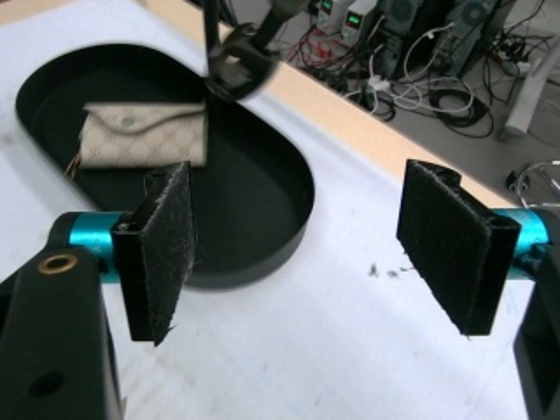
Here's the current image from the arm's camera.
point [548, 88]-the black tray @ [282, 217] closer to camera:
the black tray @ [282, 217]
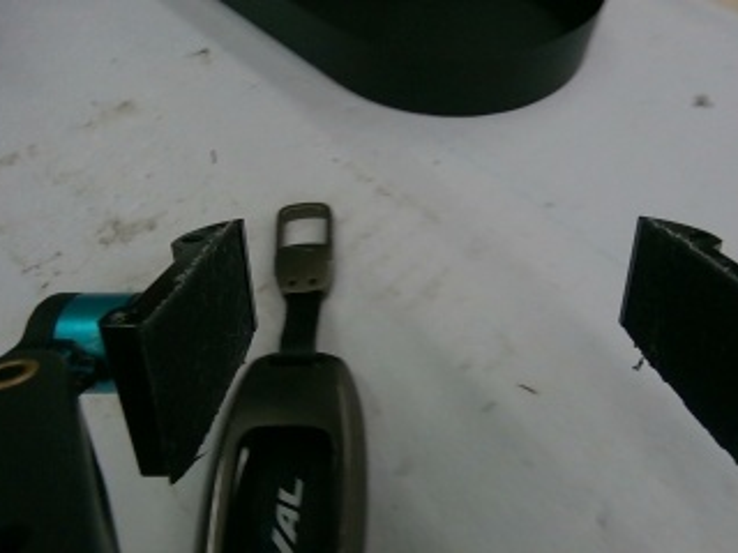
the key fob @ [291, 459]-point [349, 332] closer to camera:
the key fob @ [291, 459]
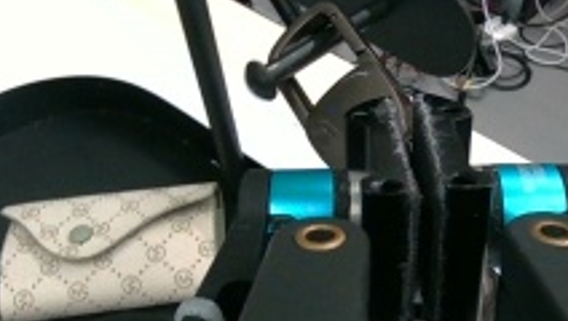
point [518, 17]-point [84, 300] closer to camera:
point [84, 300]
